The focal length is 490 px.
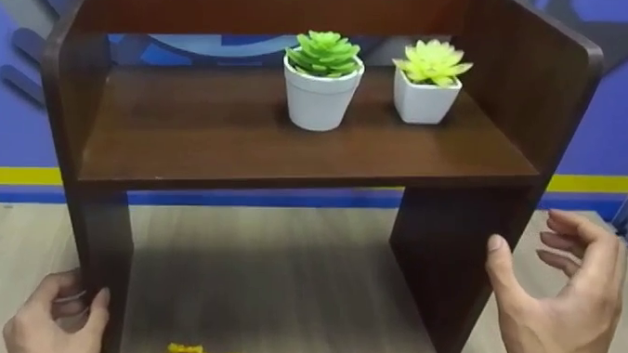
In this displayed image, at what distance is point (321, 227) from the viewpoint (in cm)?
78.4

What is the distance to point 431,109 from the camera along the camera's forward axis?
0.476 m

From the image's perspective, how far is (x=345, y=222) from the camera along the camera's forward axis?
801mm

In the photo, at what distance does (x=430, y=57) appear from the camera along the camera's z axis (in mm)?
467

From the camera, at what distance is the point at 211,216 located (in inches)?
30.36

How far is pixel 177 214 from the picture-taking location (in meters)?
0.768
